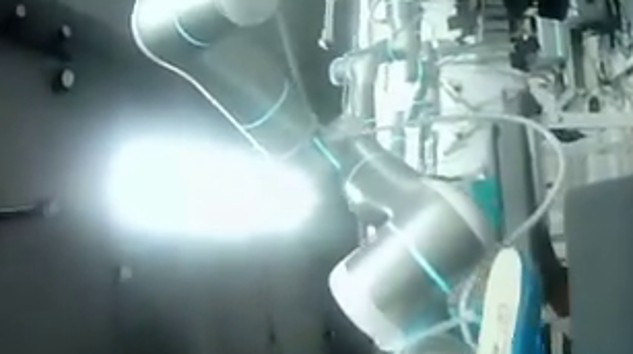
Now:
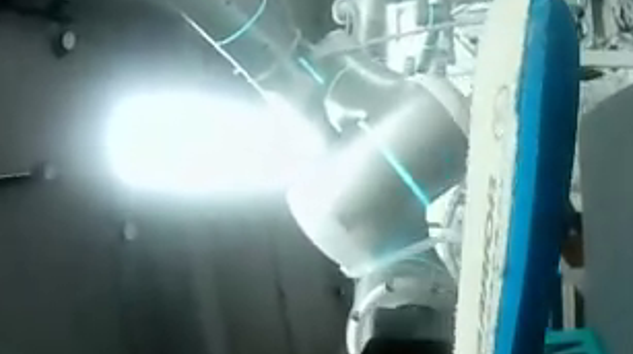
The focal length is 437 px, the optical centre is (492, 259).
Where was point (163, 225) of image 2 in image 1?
[160, 268]
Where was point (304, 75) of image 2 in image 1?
[319, 155]
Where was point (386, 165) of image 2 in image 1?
[414, 261]
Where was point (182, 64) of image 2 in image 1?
[183, 113]
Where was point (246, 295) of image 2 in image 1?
[239, 339]
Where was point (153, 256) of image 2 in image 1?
[150, 299]
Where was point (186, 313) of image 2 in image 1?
out of view
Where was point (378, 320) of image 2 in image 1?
out of view
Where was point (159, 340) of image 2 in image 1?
out of view
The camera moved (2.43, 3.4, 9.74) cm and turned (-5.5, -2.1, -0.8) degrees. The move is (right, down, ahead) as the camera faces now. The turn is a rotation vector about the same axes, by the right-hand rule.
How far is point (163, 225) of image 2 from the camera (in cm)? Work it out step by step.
Same point in image 1: (160, 268)
Lens distortion: too large to triangulate
Depth ≈ 212.2 cm
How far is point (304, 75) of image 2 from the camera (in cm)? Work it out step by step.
Same point in image 1: (319, 155)
Lens distortion: too large to triangulate
Depth ≈ 54.3 cm
